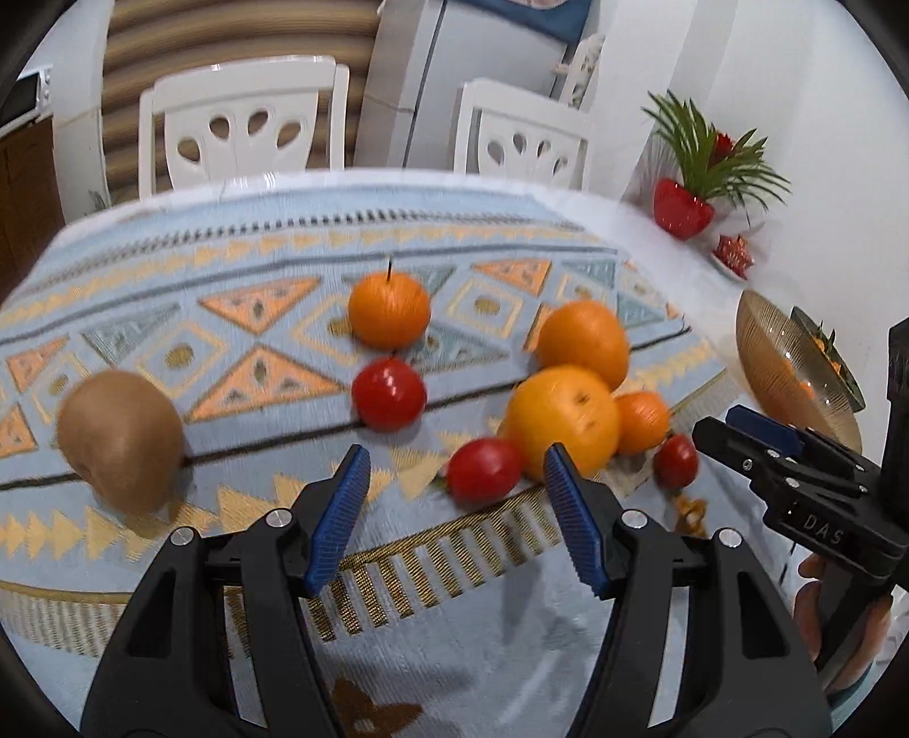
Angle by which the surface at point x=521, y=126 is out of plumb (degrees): 9
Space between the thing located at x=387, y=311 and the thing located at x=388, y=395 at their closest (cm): 2.8
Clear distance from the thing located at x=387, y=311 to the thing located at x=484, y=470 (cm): 6.9
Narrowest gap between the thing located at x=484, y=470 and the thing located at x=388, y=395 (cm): 2.4
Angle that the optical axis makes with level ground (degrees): 48
